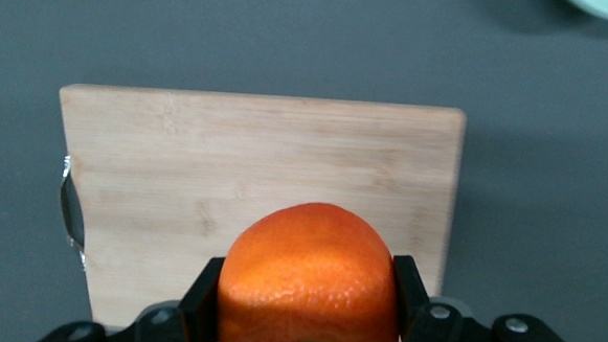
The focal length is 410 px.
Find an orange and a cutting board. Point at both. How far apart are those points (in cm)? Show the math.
Orange: pixel (308, 306), depth ≈ 12.0 cm
Cutting board: pixel (178, 169), depth ≈ 34.5 cm
Gap in the image plane ≈ 12.9 cm
Depth gap = 34.5 - 12.0 = 22.5 cm
Total distance = sqrt(gap in the image plane^2 + depth gap^2) = sqrt(12.9^2 + 22.5^2) = 25.9 cm
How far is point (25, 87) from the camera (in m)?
0.342
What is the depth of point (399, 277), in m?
0.138
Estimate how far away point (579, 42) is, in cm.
31.8
